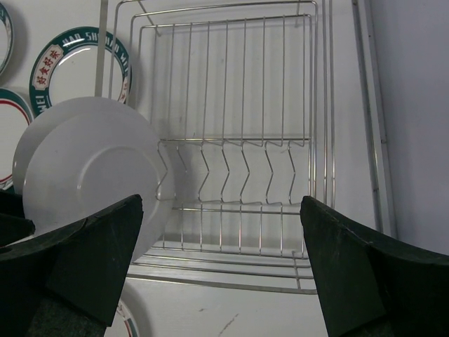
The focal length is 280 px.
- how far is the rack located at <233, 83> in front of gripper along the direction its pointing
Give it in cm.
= 30.4
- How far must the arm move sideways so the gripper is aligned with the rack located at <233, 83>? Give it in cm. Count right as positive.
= +0.8
